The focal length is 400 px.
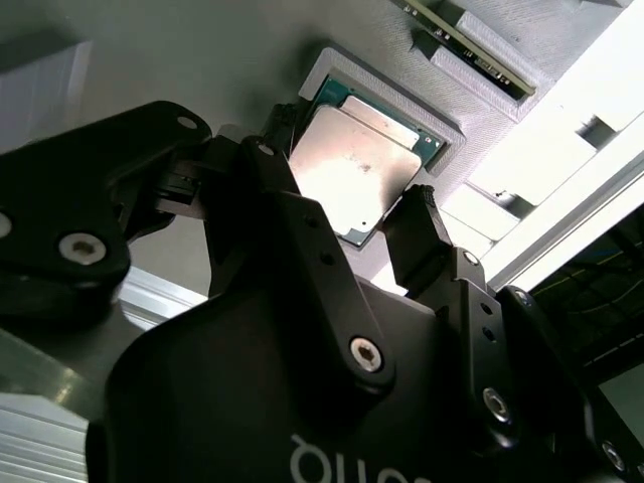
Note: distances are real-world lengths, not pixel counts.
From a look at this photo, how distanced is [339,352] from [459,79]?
0.089 metres

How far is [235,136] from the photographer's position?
12.4cm

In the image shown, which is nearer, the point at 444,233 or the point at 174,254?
the point at 444,233

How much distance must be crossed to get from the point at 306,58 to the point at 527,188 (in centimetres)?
10.6

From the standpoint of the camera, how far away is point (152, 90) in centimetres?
14.0

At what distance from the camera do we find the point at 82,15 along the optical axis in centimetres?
12.7

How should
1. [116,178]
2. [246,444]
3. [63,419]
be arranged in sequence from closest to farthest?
[246,444] < [116,178] < [63,419]

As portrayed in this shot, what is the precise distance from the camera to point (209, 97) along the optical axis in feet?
0.464

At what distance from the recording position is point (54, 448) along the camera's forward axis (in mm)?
323

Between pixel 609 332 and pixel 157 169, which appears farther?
pixel 609 332

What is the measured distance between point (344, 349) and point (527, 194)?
140 mm

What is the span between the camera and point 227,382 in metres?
0.061

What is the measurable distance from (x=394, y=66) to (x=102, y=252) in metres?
0.110

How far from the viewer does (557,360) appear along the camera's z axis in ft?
0.325

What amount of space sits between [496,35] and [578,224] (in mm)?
109

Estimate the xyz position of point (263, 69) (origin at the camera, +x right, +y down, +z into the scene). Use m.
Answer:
(-0.019, -0.058, 0.136)

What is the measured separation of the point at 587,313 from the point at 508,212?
1.457 m

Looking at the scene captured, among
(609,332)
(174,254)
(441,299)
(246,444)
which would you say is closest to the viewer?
(246,444)

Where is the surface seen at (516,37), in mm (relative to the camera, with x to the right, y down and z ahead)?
(63, -65, 127)

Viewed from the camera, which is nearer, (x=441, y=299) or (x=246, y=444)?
(x=246, y=444)

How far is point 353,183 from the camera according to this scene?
145 millimetres

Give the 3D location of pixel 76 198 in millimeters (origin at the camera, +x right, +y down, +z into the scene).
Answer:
(-42, -7, 69)

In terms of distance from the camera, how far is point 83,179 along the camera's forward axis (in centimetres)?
7.3
